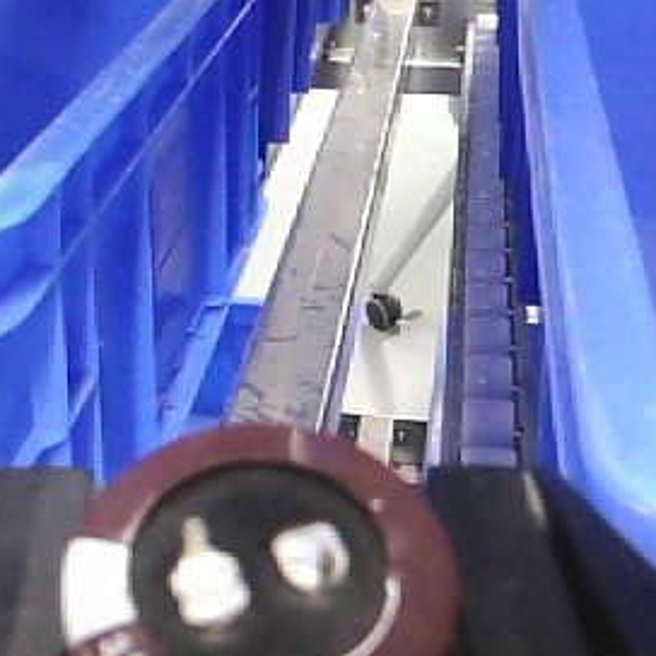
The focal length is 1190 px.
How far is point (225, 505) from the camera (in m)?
0.094
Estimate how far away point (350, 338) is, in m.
0.503
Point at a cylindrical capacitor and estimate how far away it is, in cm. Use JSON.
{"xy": [261, 582], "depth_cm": 8.8}
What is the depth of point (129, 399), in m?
0.393
